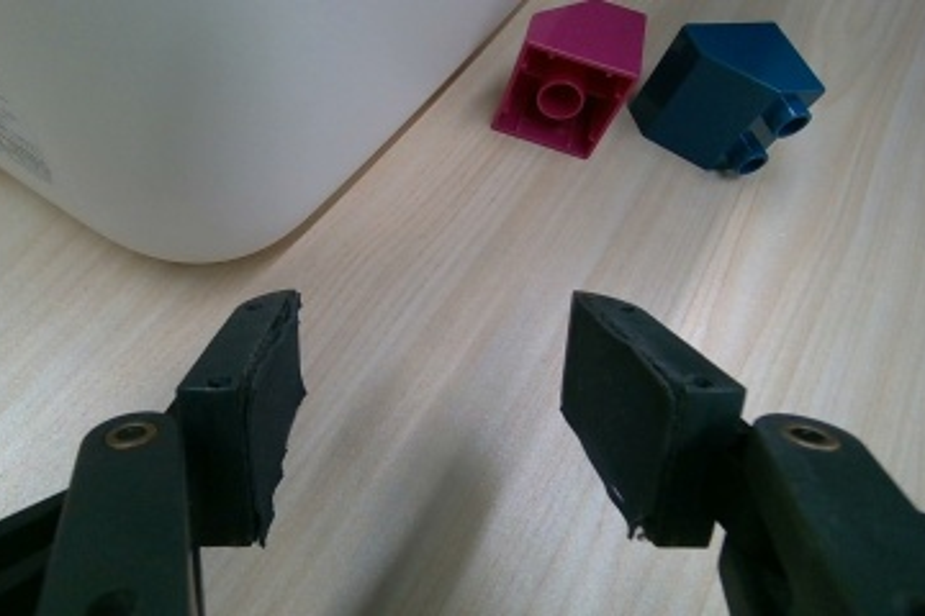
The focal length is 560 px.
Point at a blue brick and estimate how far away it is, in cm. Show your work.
Location: (723, 96)
Opposite edges: (668, 52), (789, 134)
Apparent size = √((789 − 668)² + (134 − 52)²) = 146 px
Real size ≈ 4.3 cm
Distance = focal length × real size / apparent size = 560 × 4.3 / 146 = 16.5 cm
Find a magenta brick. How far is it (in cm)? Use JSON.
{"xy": [571, 80], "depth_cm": 15.1}
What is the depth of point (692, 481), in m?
0.061
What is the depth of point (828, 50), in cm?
21.7
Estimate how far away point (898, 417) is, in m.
0.143
